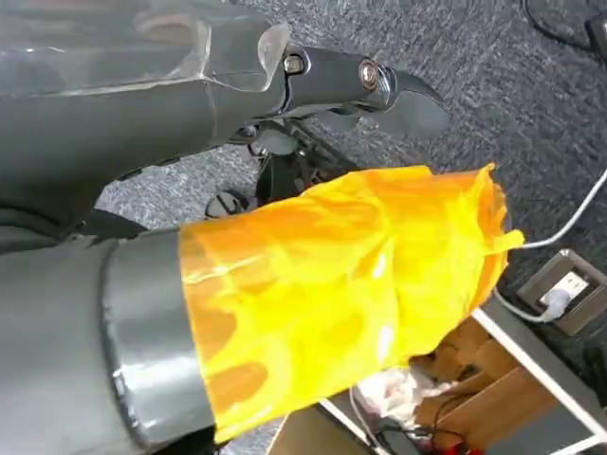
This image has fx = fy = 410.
which of point (468, 63) and point (155, 204) does the camera see from farther away
Answer:
Point (155, 204).
What's the distance to point (443, 393) from the camera position? Roughly is fine.
Answer:
58cm.
How far is point (546, 174) from me, looking through this camera? Roughly is fine.
Answer:
51cm.
Please determine how far apart point (155, 204) and point (443, 393) are. Roughly is fine.
Answer:
58cm.
Between point (468, 63) and point (546, 174), how far is it? Roughly is fine.
Answer:
18cm.
Is point (277, 172) in excess of 100cm from the lens? Reply YES or NO.
Answer:
NO.
What distance is point (467, 129) from the camera at? Roughly is fine.
Answer:
53cm.
Give me the range from the camera to point (438, 390). Roughly is fine.
Answer:
59cm.
